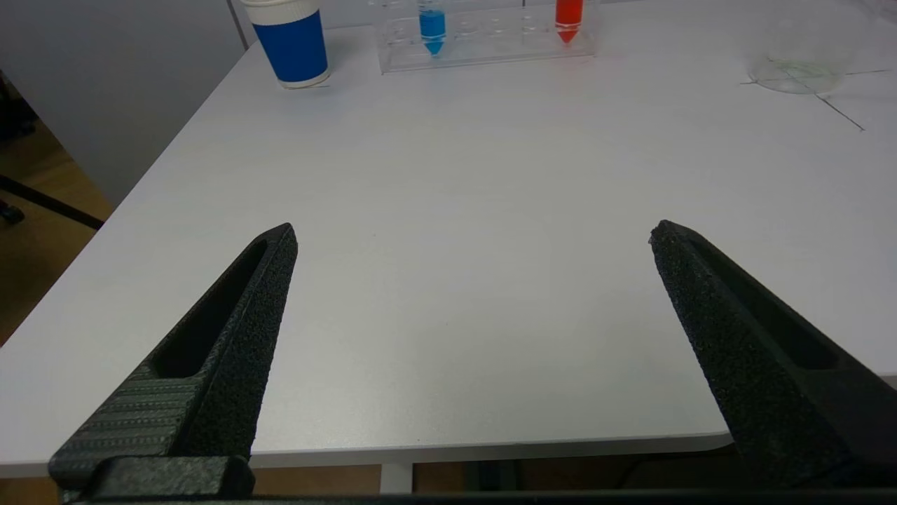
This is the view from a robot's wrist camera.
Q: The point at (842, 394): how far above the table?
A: 14.3 centimeters
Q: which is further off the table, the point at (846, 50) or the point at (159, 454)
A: the point at (159, 454)
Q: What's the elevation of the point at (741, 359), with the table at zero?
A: 13.4 centimeters
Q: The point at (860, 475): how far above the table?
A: 14.3 centimeters
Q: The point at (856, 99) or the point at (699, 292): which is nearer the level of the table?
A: the point at (856, 99)
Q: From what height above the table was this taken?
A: 21.2 centimeters
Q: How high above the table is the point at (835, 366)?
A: 14.1 centimeters
